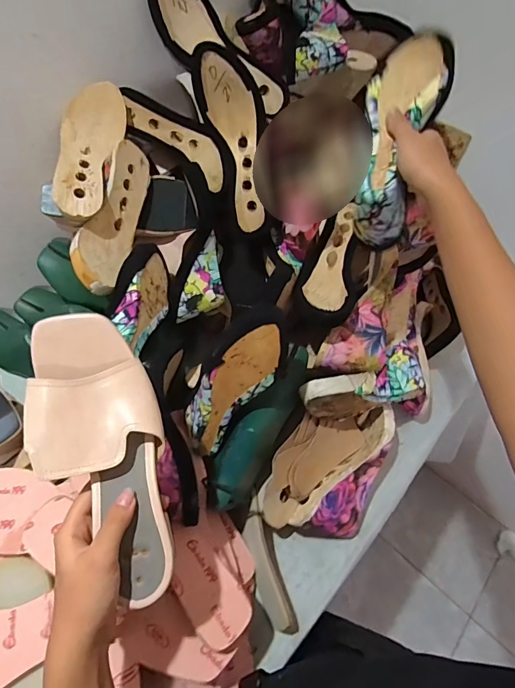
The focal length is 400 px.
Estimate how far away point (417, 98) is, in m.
0.417
